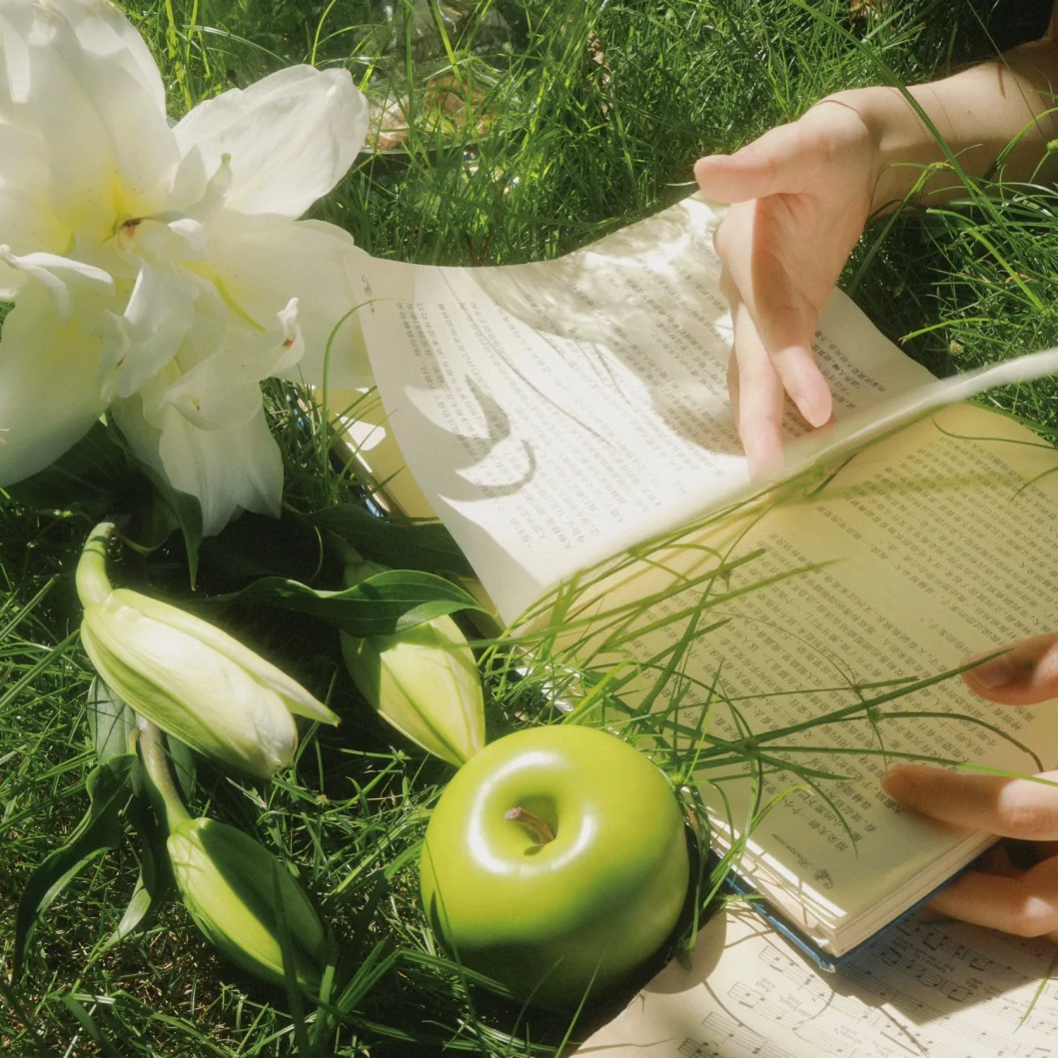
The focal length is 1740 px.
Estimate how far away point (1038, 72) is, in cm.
68.5
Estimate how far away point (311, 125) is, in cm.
45.4
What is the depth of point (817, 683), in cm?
49.8
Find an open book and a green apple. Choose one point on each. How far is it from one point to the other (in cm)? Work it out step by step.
Open book: at (767, 569), depth ≈ 52.5 cm
Green apple: at (556, 864), depth ≈ 43.1 cm
Gap in the image plane ≈ 9.2 cm
Depth gap = 52.5 - 43.1 = 9.4 cm
Straight-line distance = √(gap in the image plane² + depth gap²) = √(9.2² + 9.4²) = 13.2 cm
